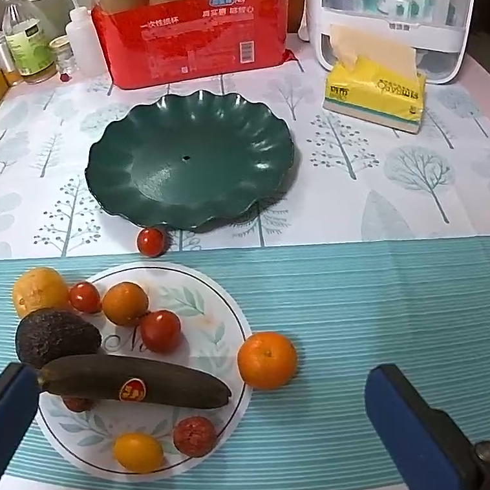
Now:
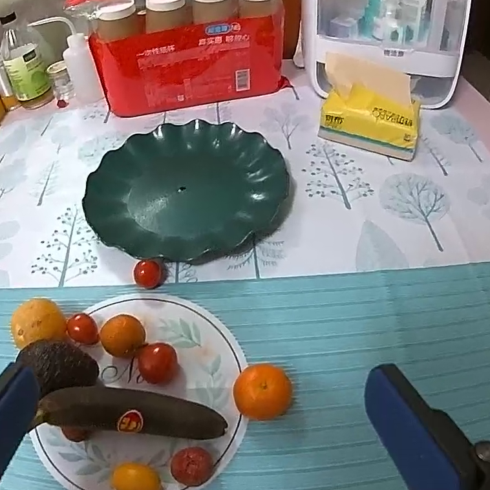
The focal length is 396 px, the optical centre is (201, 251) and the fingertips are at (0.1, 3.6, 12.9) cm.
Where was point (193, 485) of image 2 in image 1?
[196, 456]
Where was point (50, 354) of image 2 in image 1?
[52, 322]
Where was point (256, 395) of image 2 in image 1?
[260, 364]
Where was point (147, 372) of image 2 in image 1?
[150, 341]
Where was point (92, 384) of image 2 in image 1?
[94, 353]
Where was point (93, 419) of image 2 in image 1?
[95, 388]
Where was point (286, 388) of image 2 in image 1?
[291, 356]
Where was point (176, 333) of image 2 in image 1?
[179, 301]
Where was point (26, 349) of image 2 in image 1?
[27, 317]
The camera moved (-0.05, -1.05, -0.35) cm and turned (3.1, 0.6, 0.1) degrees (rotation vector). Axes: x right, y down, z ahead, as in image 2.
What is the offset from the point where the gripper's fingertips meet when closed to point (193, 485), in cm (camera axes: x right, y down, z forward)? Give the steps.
In image 1: (196, 456)
Lens distortion: too large to triangulate
Depth ≈ 25.7 cm
Right of the camera ≈ -0.6 cm
Down from the camera ≈ 17.4 cm
From the fingertips = (right, down, depth) - fingertips = (-0.6, 17.4, 25.7) - (0.1, 3.6, 12.9) = (-0.7, 13.8, 12.8) cm
Between the fingers? no
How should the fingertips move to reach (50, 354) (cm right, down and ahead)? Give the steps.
In image 1: (52, 322)
Lens distortion: too large to triangulate
Depth ≈ 29.6 cm
Right of the camera ≈ -12.2 cm
Down from the camera ≈ 8.3 cm
From the fingertips = (right, down, depth) - fingertips = (-12.2, 8.3, 29.6) - (0.1, 3.6, 12.9) = (-12.3, 4.7, 16.7) cm
Between the fingers? no
